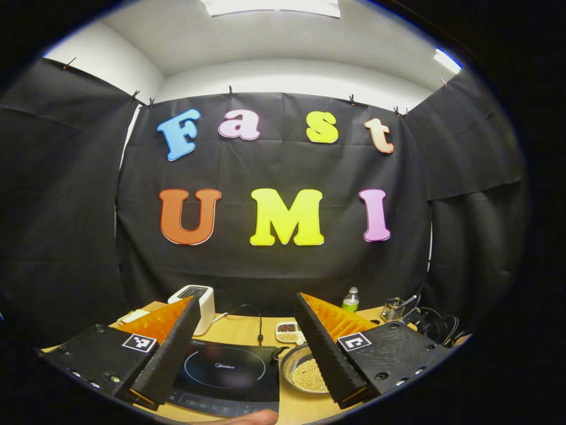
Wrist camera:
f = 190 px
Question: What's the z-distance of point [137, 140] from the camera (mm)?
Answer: 765

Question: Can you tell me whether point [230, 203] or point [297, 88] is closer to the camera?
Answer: point [230, 203]

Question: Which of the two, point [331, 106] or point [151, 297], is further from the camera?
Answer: point [331, 106]

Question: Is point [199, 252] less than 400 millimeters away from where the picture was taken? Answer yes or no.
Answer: No.

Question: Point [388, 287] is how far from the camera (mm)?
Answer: 788

